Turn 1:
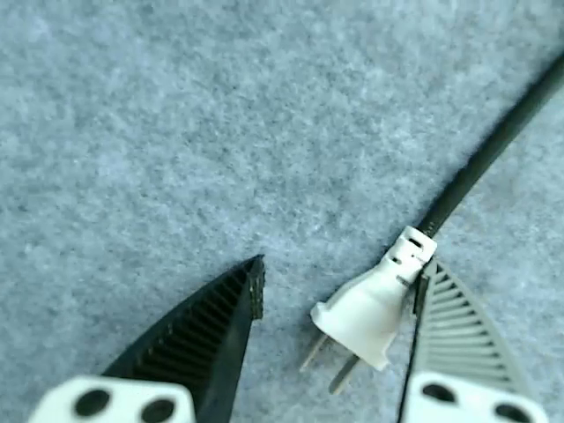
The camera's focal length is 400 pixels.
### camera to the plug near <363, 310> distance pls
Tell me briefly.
Measured from the camera, the plug near <363, 310> is 11cm away.

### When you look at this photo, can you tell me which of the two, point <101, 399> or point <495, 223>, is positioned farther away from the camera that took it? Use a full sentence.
Between point <101, 399> and point <495, 223>, the object deeper in the scene is point <495, 223>.

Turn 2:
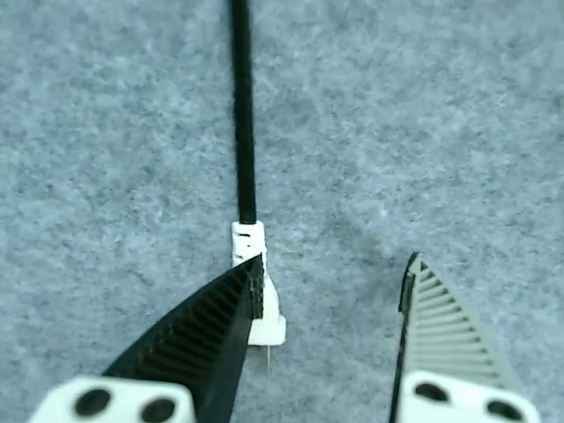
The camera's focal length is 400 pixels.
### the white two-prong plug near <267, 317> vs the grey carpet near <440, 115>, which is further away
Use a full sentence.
Of the pair the white two-prong plug near <267, 317> and the grey carpet near <440, 115>, the one farther out is the white two-prong plug.

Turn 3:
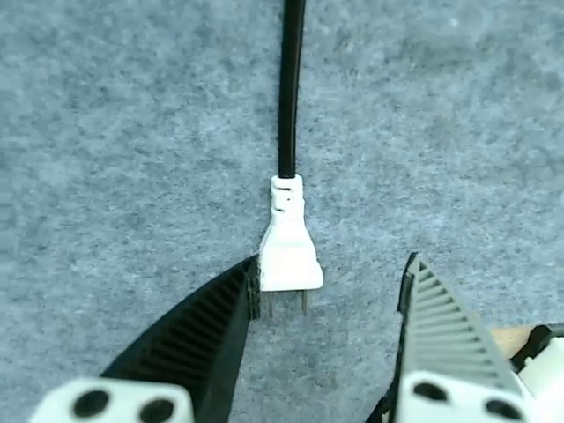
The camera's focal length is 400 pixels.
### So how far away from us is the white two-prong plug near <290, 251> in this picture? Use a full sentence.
The image puts the white two-prong plug near <290, 251> at a depth of 13cm.

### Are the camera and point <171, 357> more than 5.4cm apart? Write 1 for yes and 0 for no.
1

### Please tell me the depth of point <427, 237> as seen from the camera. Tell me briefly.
In this image, the depth of point <427, 237> is roughly 15cm.

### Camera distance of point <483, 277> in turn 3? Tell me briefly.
Point <483, 277> in turn 3 lies at roughly 16cm from the camera.

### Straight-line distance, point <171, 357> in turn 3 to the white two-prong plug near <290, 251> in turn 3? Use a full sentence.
distance from point <171, 357> in turn 3 to the white two-prong plug near <290, 251> in turn 3 is roughly 6cm

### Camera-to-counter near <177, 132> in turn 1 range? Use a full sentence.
Relative to the camera, the counter near <177, 132> in turn 1 sits at a depth of 10cm.

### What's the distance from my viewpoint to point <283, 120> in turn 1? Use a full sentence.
In camera coordinates, point <283, 120> in turn 1 has a depth of 10cm.

